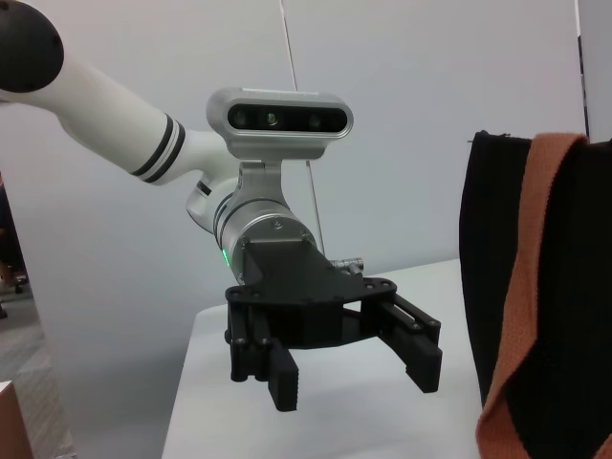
### the depth at the spot at pixel column 199, row 95?
Options: 17.5 centimetres | 156.1 centimetres | 75.3 centimetres | 36.3 centimetres
75.3 centimetres

### How far away from the viewer does the spot at pixel column 207, row 142 sit?
Options: 54.2 centimetres | 106.2 centimetres | 208.2 centimetres | 27.6 centimetres
54.2 centimetres

### What's the 3D distance the bag located at column 574, row 286 to the spot at pixel column 192, row 287?
Options: 111.2 centimetres | 62.5 centimetres | 35.2 centimetres | 19.8 centimetres
62.5 centimetres

### Along the viewing direction, how far away is the bag located at column 574, row 286?
Options: 168.5 centimetres | 89.5 centimetres | 25.3 centimetres | 47.5 centimetres
25.3 centimetres

### The spot at pixel column 433, row 404 — depth?
Options: 23.4 centimetres | 11.9 centimetres | 6.0 centimetres | 46.2 centimetres
46.2 centimetres

### Estimate how far from the lens the spot at pixel column 192, row 287 is.
Options: 176.8 centimetres | 80.9 centimetres | 37.0 centimetres
80.9 centimetres

### What's the camera depth reading for the spot at pixel column 432, row 254?
Options: 83.6 centimetres | 134.4 centimetres | 32.3 centimetres | 51.9 centimetres
83.6 centimetres

### Quick sanity check: the spot at pixel column 480, row 113 more than 150 centimetres out from the camera?
Options: No | Yes
No

